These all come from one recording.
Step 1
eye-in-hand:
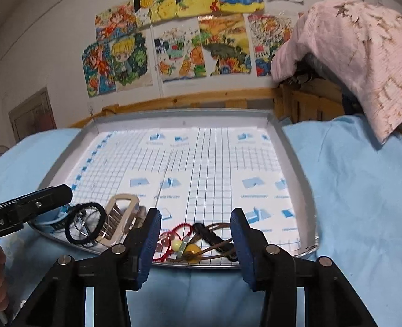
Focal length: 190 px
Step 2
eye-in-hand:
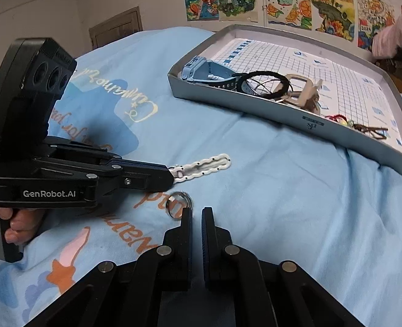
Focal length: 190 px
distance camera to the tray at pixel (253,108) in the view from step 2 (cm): 19.2
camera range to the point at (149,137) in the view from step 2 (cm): 18.7
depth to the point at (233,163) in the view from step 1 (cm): 25.3
